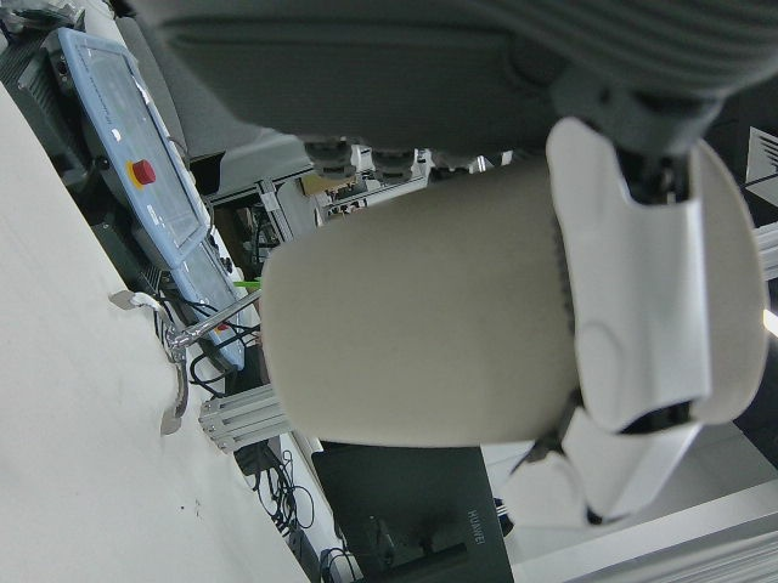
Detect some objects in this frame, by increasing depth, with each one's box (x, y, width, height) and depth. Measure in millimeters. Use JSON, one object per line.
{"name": "silver metal clamp", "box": [109, 290, 152, 145], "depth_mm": 668}
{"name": "black Huawei monitor", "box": [312, 446, 201, 137], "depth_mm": 1147}

